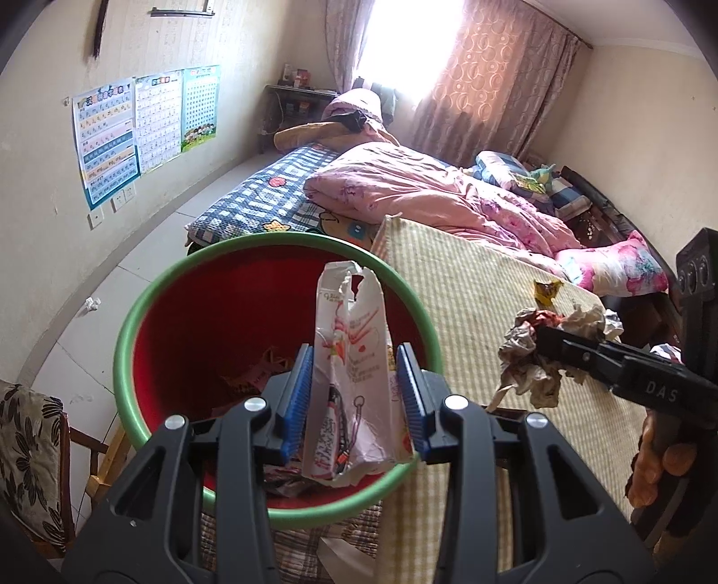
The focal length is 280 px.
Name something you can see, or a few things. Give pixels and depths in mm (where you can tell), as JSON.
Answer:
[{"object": "chair", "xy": [36, 449]}, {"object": "torn pink-and-white carton", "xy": [355, 360], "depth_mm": 105}, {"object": "paper ball", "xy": [92, 304]}, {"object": "pink quilt", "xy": [426, 193], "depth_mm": 968}]

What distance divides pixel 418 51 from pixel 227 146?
195.4cm

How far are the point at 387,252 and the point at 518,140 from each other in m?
2.734

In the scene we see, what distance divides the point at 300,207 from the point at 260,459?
1.002 metres

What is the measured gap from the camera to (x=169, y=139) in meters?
1.206

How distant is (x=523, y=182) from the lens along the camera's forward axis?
1.518 metres

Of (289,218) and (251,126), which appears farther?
(251,126)

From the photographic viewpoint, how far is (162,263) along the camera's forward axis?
121.2cm

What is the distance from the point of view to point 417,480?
16.5 centimetres

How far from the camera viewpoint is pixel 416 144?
98.15 inches

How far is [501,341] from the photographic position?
29.2 cm

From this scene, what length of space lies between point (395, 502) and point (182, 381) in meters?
0.210

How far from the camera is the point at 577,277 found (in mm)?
940

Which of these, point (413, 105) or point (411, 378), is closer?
point (411, 378)

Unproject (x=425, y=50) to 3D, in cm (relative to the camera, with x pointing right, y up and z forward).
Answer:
(64.0, 217.2, 187.0)

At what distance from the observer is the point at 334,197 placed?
3.193ft

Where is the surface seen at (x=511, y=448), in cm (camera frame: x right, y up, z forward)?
(4.5, -4.9, 6.1)

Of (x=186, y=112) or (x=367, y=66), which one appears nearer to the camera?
(x=186, y=112)
